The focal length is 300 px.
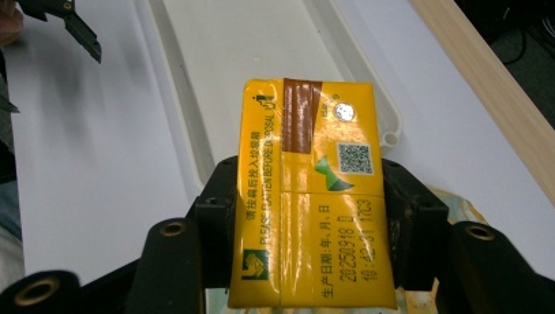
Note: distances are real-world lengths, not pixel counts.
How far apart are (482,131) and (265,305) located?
0.369m

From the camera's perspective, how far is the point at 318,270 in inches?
2.95

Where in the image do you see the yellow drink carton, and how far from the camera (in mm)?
[310,190], 82 mm

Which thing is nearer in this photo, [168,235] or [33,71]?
[168,235]

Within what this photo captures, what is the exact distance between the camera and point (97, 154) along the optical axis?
30.4 centimetres

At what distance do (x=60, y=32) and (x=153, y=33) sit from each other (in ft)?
0.360

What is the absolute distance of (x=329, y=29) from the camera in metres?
0.367

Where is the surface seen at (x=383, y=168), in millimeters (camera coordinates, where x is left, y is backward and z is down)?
(-32, -90, 4)

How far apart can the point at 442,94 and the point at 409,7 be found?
0.465ft

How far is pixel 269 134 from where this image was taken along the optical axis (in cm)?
8.7

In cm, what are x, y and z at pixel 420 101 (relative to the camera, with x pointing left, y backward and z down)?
(-17.1, -35.2, -6.6)

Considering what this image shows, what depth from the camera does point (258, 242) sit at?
7.7cm

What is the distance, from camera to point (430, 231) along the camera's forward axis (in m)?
0.070

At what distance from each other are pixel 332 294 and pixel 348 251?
11mm

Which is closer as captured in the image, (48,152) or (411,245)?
(411,245)

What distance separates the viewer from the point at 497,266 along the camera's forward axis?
2.19 inches

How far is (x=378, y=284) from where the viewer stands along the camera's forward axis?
0.075 meters

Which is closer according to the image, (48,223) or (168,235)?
(168,235)
